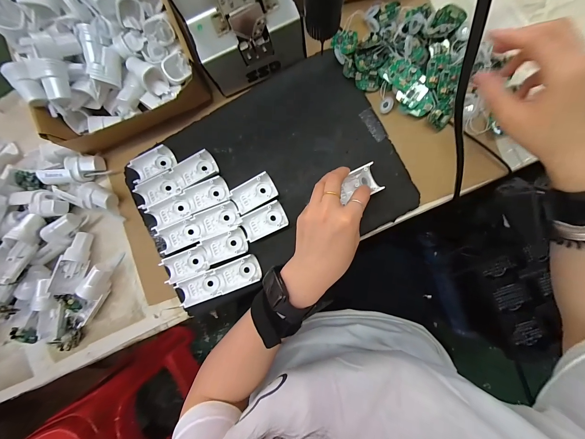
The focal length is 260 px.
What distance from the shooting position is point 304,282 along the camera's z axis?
0.27m

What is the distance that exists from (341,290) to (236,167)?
31.1cm

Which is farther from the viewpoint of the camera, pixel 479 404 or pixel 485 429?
pixel 479 404

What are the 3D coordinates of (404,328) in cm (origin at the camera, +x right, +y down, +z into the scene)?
(17.2, 16.8, 40.1)

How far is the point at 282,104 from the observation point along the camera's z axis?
354 millimetres

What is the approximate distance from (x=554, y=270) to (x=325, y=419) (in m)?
0.30

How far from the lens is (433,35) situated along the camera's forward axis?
0.993 ft

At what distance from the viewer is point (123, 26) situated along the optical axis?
32.1 centimetres

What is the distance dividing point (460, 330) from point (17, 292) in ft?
2.86

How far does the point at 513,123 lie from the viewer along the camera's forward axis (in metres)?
0.25

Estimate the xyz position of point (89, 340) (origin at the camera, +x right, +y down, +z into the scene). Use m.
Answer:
(-0.302, 0.180, 0.388)

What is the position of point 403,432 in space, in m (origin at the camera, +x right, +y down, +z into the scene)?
(0.089, 0.170, 0.209)

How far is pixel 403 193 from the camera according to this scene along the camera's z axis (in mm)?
327

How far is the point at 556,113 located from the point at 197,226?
1.290 ft

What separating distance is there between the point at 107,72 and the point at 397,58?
0.36 meters

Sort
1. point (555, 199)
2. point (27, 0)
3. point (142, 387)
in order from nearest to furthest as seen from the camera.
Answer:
point (555, 199) < point (27, 0) < point (142, 387)

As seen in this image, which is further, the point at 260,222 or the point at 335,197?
the point at 260,222

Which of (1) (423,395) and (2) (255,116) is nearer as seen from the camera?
(1) (423,395)

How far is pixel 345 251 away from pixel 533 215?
0.21 m

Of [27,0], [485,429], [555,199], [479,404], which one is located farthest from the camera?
[27,0]

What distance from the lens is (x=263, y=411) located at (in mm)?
247

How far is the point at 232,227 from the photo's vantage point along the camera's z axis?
330mm

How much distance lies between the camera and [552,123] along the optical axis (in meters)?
0.23
